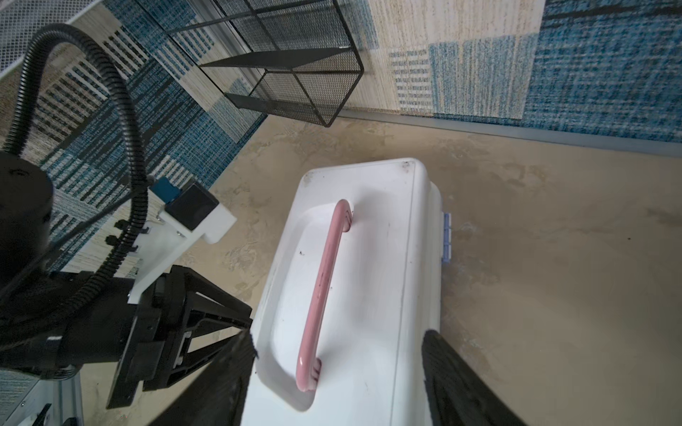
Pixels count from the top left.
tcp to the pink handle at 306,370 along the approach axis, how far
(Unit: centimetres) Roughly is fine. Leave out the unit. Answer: 3
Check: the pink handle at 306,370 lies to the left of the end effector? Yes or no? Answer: Yes.
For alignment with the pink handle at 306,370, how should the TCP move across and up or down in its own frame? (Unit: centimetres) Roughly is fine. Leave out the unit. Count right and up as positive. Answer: [-2, -7]
